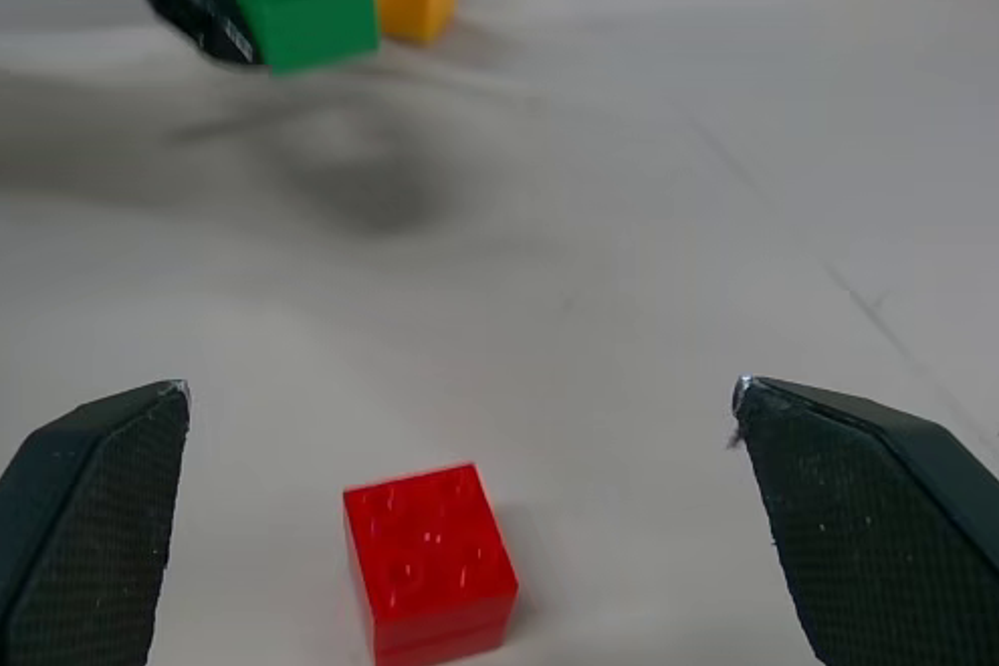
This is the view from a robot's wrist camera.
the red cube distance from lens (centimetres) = 16.3
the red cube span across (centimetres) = 3.2
